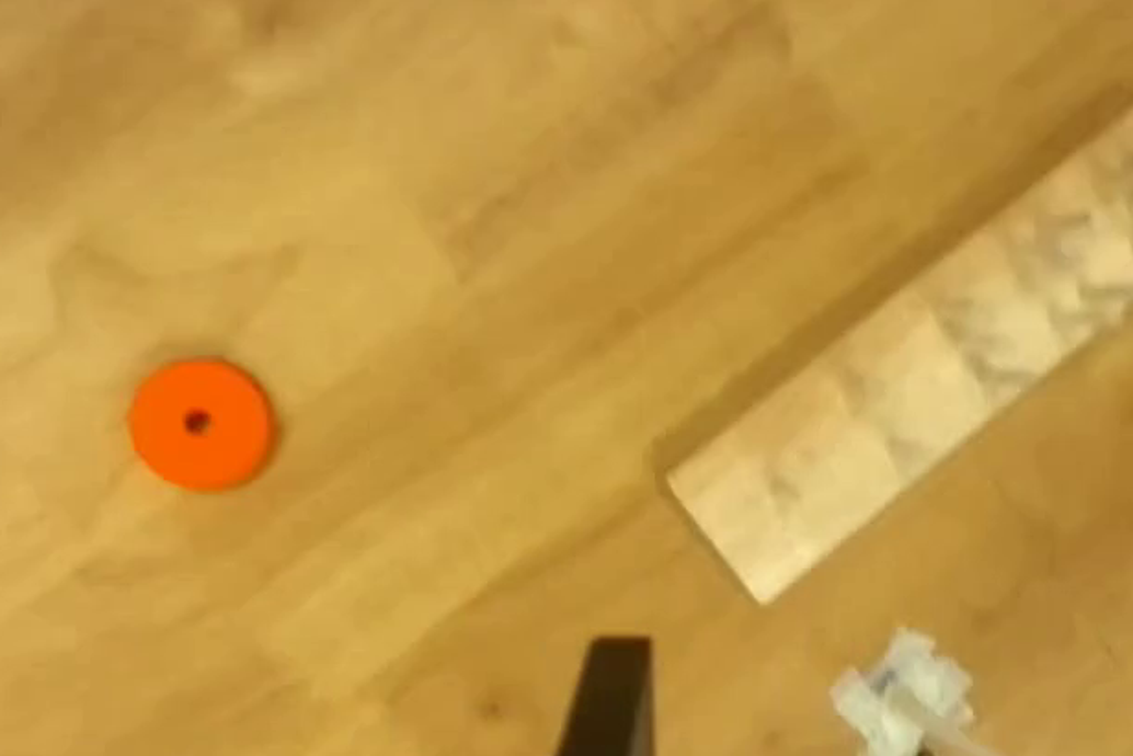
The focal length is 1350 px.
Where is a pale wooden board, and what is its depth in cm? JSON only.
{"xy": [1058, 269], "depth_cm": 45.4}
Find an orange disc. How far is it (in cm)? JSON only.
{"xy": [201, 407], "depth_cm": 38.4}
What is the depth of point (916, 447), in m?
0.447
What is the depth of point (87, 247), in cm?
37.7
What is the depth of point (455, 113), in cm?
40.3
